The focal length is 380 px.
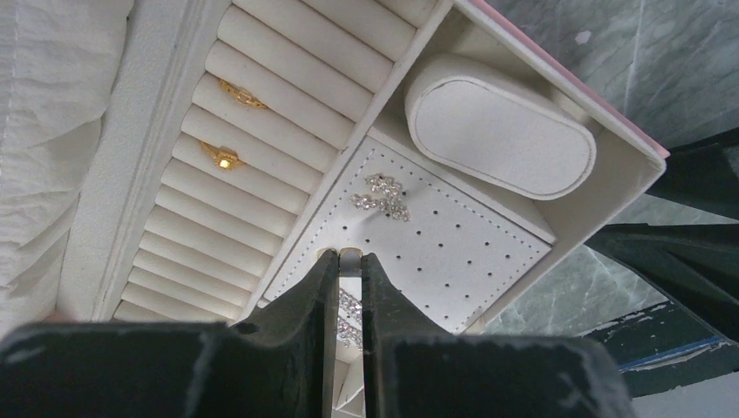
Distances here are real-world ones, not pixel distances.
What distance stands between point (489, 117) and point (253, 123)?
0.09 m

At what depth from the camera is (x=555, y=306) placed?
0.969ft

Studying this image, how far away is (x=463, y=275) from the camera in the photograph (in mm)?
175

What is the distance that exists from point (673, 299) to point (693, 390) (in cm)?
24.5

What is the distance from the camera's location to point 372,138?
0.14 meters

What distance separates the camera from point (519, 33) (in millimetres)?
117

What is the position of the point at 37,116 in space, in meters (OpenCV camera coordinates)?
(-0.087, -0.025, 0.098)

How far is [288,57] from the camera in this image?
0.451 feet

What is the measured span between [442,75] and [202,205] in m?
0.12

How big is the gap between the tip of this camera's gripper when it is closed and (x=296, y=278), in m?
0.05

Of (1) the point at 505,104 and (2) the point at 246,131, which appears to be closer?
(1) the point at 505,104

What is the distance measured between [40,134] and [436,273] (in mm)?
150

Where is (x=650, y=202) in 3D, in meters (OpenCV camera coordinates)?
(0.185, -0.006, 0.244)

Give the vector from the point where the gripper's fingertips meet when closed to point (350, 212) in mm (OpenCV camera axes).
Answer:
(-2, -17, 13)

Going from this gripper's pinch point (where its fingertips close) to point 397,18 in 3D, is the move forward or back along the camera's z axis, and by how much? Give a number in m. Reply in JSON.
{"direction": "back", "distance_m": 0.019}

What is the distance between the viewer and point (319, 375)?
0.243 feet

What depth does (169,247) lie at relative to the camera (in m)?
0.18

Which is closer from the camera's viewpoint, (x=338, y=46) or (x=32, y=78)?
(x=32, y=78)

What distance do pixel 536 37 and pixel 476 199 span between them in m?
0.10

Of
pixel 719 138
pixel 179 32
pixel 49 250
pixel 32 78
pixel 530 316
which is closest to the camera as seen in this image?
pixel 32 78

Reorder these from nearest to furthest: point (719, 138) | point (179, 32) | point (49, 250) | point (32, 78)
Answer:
point (32, 78) < point (179, 32) < point (49, 250) < point (719, 138)

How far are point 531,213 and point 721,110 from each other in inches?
5.82

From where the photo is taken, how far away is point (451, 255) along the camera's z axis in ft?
0.56

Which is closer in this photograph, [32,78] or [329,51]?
[32,78]

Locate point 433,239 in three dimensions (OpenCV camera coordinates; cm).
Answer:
(2.9, 1.3, 16.7)

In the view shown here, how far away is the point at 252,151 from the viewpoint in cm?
15.6

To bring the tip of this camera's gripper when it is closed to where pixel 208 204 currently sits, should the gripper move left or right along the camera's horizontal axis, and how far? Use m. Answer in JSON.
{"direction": "left", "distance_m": 0.066}
